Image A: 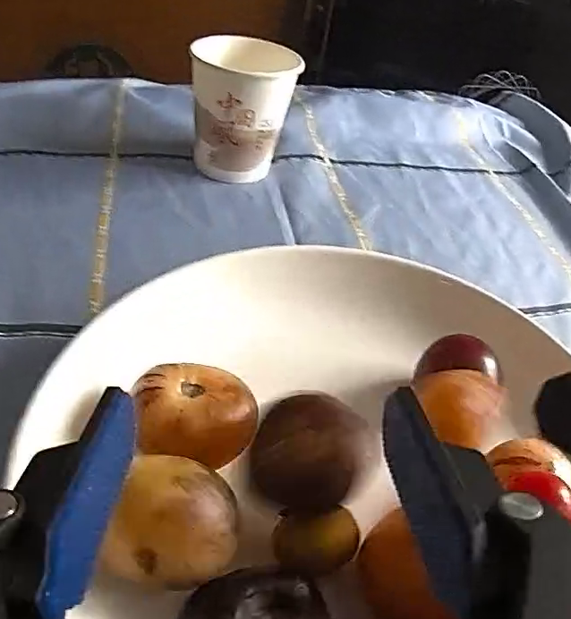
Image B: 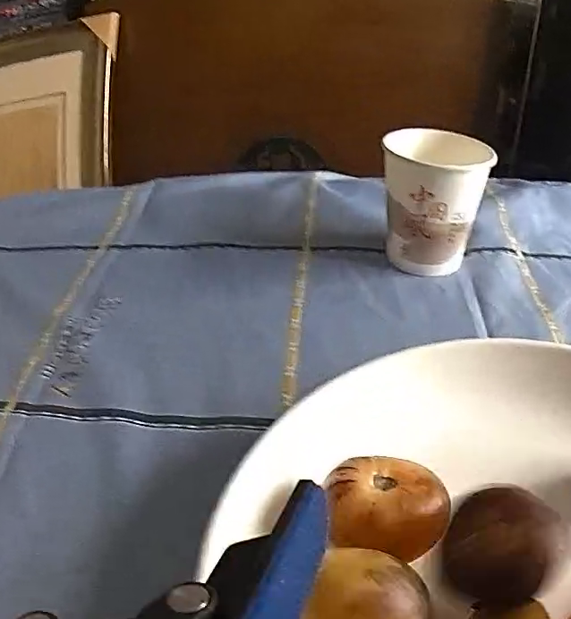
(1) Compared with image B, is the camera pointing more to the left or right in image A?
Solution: right
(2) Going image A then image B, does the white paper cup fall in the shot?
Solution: yes
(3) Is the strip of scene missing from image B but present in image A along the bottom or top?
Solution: bottom
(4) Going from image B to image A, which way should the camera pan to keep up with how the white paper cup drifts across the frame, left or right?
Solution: left
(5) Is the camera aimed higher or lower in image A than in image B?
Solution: lower
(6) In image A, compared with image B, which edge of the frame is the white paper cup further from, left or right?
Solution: right
